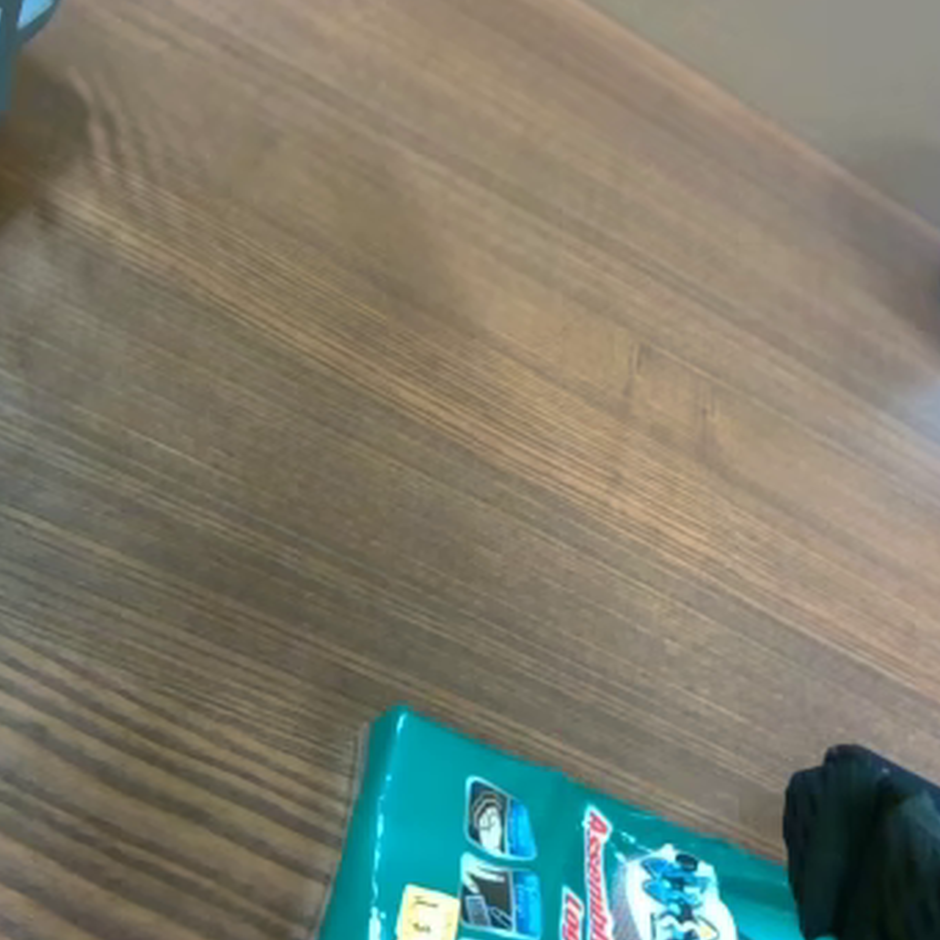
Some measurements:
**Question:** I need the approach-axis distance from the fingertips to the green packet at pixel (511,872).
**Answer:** 66 millimeters

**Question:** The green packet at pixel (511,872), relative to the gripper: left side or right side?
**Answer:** Right

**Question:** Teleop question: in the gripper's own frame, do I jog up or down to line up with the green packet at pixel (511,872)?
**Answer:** Down

